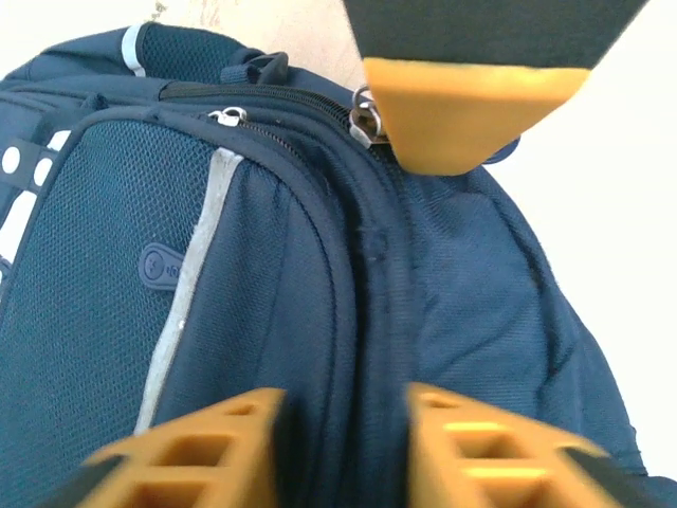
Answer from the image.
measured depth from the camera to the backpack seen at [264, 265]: 11 centimetres
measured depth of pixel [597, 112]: 22 centimetres
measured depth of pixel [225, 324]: 11 centimetres
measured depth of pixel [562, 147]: 22 centimetres
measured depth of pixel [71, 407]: 12 centimetres
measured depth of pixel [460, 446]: 7 centimetres
